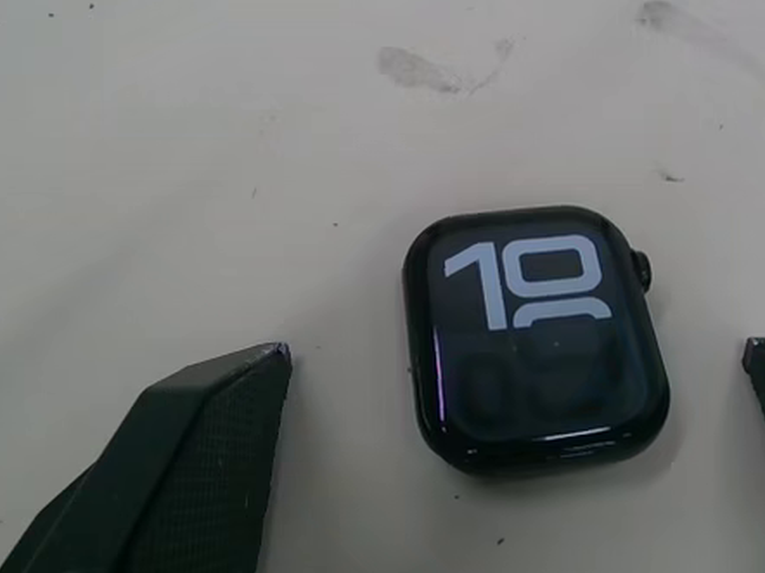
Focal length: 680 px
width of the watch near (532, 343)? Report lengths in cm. approximately 3.3 centimeters
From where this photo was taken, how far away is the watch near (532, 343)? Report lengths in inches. approximately 3.6 inches
